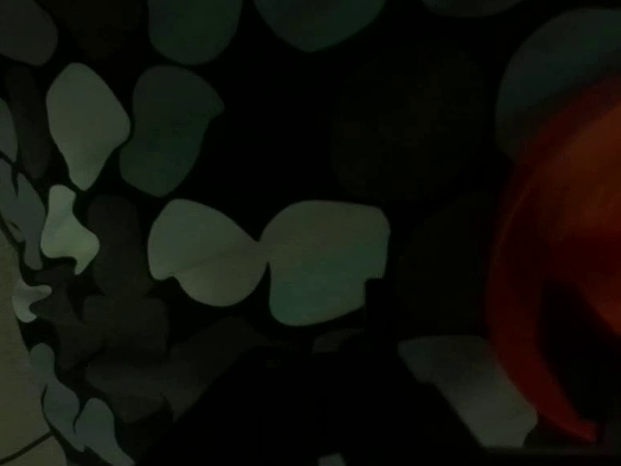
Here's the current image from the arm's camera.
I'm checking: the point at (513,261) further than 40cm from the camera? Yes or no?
no
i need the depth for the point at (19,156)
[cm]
34.0
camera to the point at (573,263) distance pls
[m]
0.183
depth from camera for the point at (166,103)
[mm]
232
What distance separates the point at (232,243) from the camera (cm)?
23.0
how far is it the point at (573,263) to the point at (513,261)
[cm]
2.2
